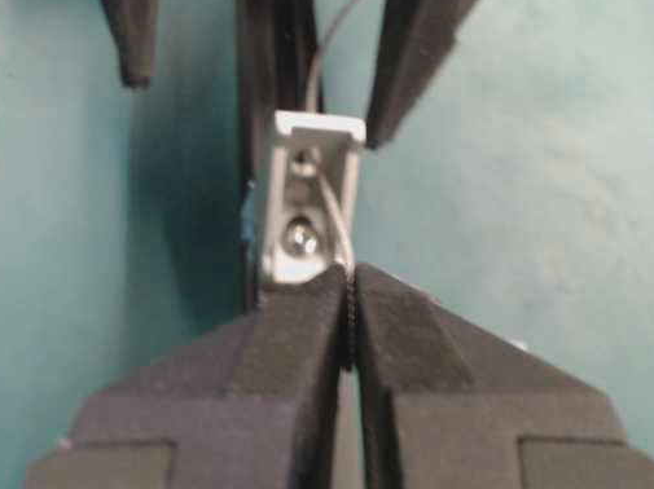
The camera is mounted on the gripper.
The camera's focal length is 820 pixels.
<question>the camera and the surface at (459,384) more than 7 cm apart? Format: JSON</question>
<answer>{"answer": true}</answer>
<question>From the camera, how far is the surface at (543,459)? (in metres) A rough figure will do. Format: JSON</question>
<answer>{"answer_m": 0.08}</answer>
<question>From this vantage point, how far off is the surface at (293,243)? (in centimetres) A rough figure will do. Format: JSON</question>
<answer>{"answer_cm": 18}</answer>
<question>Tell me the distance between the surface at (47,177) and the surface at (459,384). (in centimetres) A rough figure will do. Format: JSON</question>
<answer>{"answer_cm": 16}</answer>
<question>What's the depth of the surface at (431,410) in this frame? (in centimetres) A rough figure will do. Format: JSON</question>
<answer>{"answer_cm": 9}</answer>
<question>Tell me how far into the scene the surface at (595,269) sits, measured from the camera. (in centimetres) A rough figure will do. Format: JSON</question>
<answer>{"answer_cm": 25}</answer>
